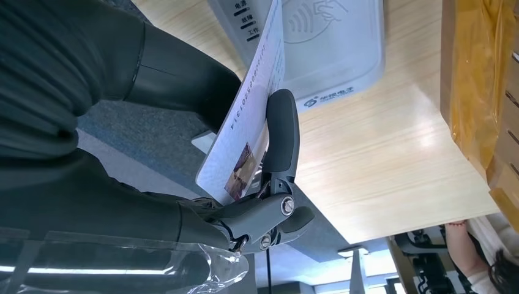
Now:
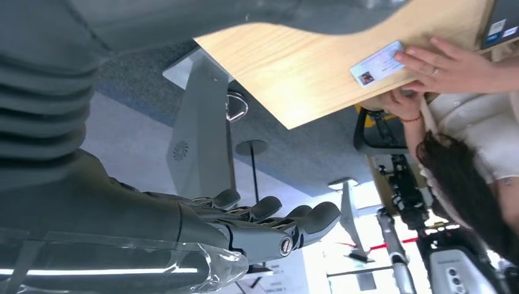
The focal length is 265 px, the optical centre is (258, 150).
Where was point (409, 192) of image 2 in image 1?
[438, 281]
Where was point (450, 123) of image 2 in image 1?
[514, 238]
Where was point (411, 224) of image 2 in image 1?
out of view
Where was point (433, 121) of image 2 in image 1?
[489, 231]
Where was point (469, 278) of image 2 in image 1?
out of view
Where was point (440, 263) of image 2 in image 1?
out of view
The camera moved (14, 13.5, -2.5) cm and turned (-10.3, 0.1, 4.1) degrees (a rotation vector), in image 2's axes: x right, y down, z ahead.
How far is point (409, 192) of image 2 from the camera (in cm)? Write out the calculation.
Match in image 1: (438, 281)
Lens distortion: small
With the camera's turn undone = (438, 281) rotated by (10.3, -0.1, -4.1) degrees = (433, 214)
Parallax in x = 433 − 409 = 24 px
Pixels from centre = 433 − 258 = 175 px
Depth = (focal length × move right − pixels from centre × move ahead) / parallax = (265 × 14 − 175 × (-2.5)) / 24 = (3710 − (-437.5)) / 24 = 4147.5 / 24 = 172.8 cm
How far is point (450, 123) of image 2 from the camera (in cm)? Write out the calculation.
Match in image 1: (514, 238)
Lens distortion: small
With the camera's turn undone = (514, 238) rotated by (10.3, -0.1, -4.1) degrees = (508, 170)
Parallax in x = 508 − 450 = 58 px
Pixels from centre = 508 − 258 = 250 px
Depth = (focal length × move right − pixels from centre × move ahead) / parallax = (265 × 14 − 250 × (-2.5)) / 58 = (3710 − (-625)) / 58 = 4335 / 58 = 74.7 cm
